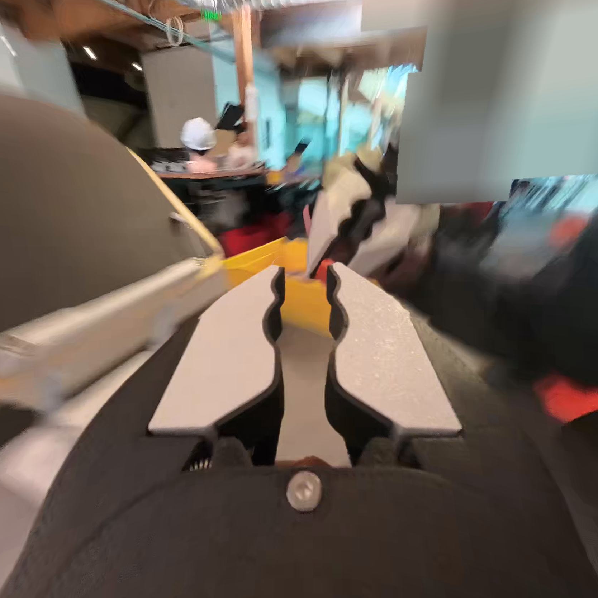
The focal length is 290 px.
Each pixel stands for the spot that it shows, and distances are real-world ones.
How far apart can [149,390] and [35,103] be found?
0.549 metres

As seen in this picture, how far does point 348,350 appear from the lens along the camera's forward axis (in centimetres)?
8.2

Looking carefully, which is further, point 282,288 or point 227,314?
point 282,288

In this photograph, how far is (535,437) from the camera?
33.0 centimetres

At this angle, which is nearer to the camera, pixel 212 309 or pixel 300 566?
pixel 300 566

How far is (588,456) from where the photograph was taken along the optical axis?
0.238 m

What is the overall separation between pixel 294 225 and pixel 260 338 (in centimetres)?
443.3

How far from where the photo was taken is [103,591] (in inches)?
1.62

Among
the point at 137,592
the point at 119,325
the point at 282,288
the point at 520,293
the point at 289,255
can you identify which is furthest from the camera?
the point at 289,255

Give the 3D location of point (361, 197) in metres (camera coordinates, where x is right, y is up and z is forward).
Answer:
(0.044, 0.070, 0.197)

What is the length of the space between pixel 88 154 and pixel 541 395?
671 millimetres

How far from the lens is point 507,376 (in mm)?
416

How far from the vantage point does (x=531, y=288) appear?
0.340 m

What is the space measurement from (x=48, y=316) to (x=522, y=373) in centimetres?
54.8

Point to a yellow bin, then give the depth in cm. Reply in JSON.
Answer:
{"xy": [260, 259], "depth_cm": 67.4}

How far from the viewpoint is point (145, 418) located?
0.217 ft

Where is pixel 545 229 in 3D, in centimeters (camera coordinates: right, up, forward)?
(293.9, 83.7, 333.9)

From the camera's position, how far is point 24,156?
1.024 ft
